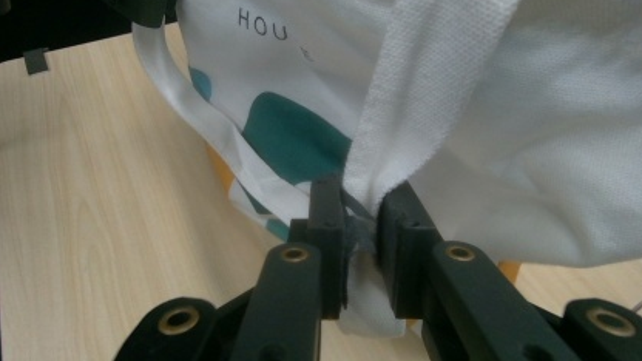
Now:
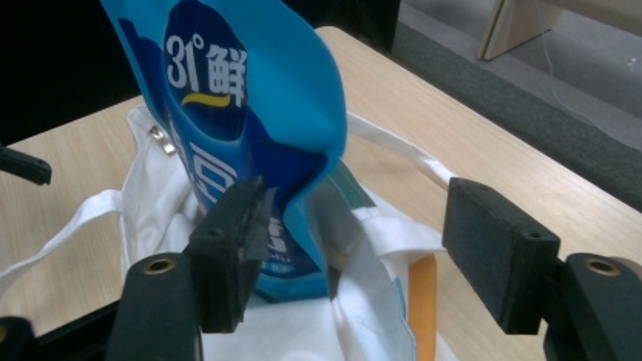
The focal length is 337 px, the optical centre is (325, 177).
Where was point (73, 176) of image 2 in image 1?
[135, 85]
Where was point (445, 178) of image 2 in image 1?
hidden
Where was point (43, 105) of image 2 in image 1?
[67, 22]
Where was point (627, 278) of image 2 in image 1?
on the gripper
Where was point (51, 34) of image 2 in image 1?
out of view
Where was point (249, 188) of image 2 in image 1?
on the gripper
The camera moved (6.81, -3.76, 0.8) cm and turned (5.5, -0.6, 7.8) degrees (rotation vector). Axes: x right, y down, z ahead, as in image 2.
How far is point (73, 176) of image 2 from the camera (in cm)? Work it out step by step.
In image 1: (135, 85)
Lens distortion: small
Without the rotation = (135, 85) rotated by (-5.5, 0.6, -7.8) degrees = (135, 145)
Parallax in x = 135 − 73 = 62 px
Pixels from centre = 135 − 325 = -190 px
Depth = (focal length × move right − pixels from centre × move ahead) ÷ parallax = (337 × 6.81 − (-190) × 0.8) ÷ 62 = (2294.97 − (-152)) ÷ 62 = 2446.97 ÷ 62 = 39.5 cm
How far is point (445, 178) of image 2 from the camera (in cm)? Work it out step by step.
In image 1: hidden, so can't triangulate
Estimated depth ≈ 35.8 cm
